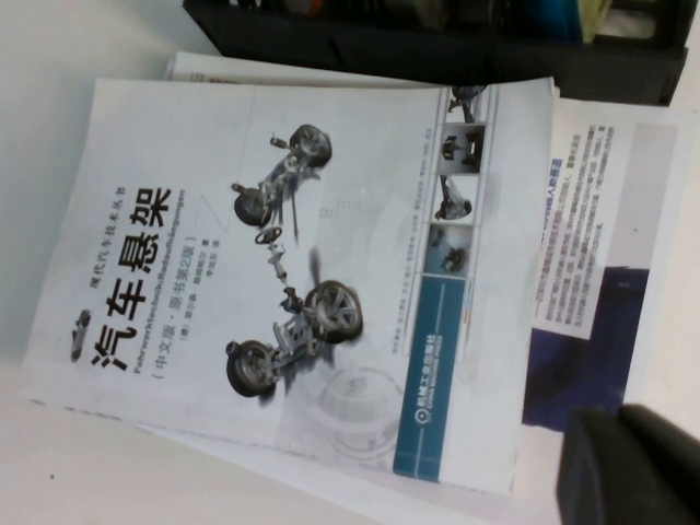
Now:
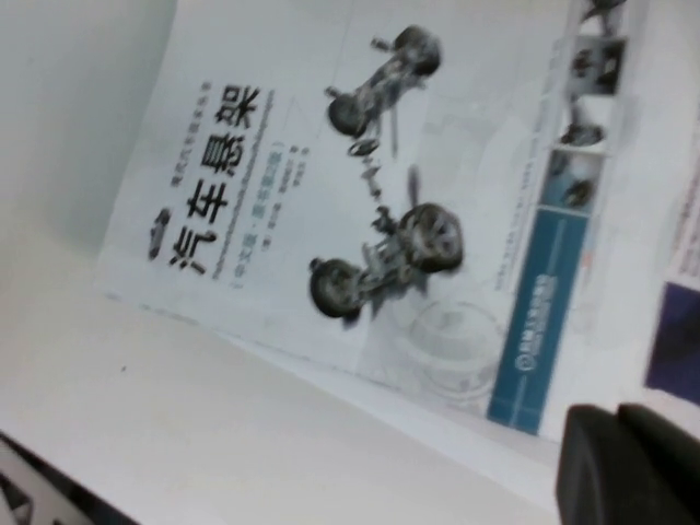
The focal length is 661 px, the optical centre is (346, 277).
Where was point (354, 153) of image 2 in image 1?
[260, 241]
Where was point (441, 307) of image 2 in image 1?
[346, 375]
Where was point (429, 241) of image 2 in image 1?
[332, 314]
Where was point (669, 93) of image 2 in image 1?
[521, 168]
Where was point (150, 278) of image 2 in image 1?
[73, 380]
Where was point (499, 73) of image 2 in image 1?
[379, 162]
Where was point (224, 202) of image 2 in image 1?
[142, 298]
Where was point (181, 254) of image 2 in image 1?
[102, 352]
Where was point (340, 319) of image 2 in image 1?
[257, 397]
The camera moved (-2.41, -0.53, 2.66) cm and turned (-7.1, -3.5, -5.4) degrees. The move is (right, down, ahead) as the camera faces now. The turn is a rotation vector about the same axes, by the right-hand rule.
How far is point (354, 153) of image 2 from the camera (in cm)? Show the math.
Match in image 1: (260, 241)
Lens distortion: small
Corrected for the turn = (260, 241) rotated by (7.1, 3.5, 5.4) degrees = (307, 152)
Parallax in x = 307 - 354 = -47 px
Pixels from centre = 307 - 346 = -39 px
Depth = (focal length × move right - pixels from centre × move ahead) / parallax = (661 × (-2.41) - (-39) × 2.66) / (-47) = (-1593.01 - (-103.74)) / (-47) = -1489.27 / (-47) = 31.7 cm
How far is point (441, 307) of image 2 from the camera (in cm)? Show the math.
Match in image 1: (346, 375)
Lens distortion: small
Corrected for the turn = (346, 375) rotated by (7.1, 3.5, 5.4) degrees = (381, 294)
Parallax in x = 381 - 441 = -60 px
Pixels from centre = 381 - 346 = 35 px
Depth = (focal length × move right - pixels from centre × move ahead) / parallax = (661 × (-2.41) - 35 × 2.66) / (-60) = (-1593.01 - 93.1) / (-60) = -1686.11 / (-60) = 28.1 cm
